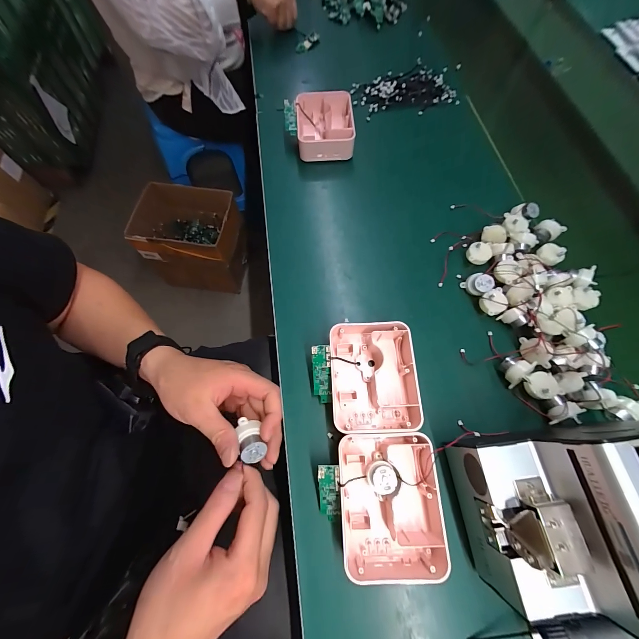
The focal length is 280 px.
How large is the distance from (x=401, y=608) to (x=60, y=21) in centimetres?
224.5

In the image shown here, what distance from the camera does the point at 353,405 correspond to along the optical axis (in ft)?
1.129

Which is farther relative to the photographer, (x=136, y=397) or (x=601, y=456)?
(x=136, y=397)

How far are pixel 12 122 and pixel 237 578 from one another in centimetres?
171.5

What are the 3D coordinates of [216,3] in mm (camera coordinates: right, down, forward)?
(-207, -638, 557)

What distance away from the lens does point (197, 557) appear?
0.198 meters

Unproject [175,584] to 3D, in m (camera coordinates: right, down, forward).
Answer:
(-0.098, 0.179, 0.186)

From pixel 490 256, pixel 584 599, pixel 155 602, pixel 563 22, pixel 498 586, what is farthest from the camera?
pixel 563 22

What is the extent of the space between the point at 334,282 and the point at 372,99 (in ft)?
1.367

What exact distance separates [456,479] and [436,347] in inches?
6.15

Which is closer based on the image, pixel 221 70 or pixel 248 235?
pixel 221 70

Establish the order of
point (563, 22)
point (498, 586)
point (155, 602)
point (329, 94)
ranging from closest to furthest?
point (155, 602) < point (498, 586) < point (329, 94) < point (563, 22)

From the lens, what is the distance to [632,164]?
0.628 metres

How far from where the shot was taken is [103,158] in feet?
4.110

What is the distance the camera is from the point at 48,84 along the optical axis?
1076mm

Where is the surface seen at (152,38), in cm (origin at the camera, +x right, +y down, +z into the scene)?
(-35.1, -59.1, 58.0)

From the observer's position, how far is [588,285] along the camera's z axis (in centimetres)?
37.8

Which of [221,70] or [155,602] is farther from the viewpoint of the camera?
[221,70]

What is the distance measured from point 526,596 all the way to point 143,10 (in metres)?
1.016

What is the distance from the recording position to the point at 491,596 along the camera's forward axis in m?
0.274

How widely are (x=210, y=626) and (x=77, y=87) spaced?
1.962 meters

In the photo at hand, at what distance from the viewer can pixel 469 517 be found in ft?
0.920

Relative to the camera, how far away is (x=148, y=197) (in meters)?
1.051
